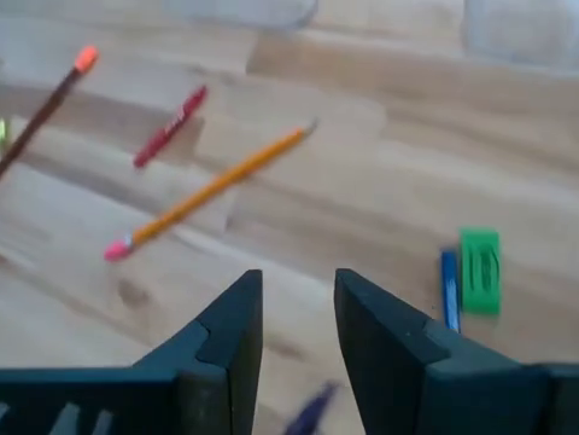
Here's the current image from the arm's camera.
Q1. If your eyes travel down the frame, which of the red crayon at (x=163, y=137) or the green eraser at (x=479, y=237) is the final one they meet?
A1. the green eraser

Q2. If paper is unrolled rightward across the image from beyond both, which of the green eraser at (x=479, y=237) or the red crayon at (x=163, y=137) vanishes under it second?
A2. the green eraser

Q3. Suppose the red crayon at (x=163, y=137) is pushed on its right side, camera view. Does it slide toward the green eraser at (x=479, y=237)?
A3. no

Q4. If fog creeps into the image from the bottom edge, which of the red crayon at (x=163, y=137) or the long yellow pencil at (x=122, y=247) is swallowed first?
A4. the long yellow pencil

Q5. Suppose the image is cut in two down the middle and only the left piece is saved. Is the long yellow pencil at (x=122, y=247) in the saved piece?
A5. yes

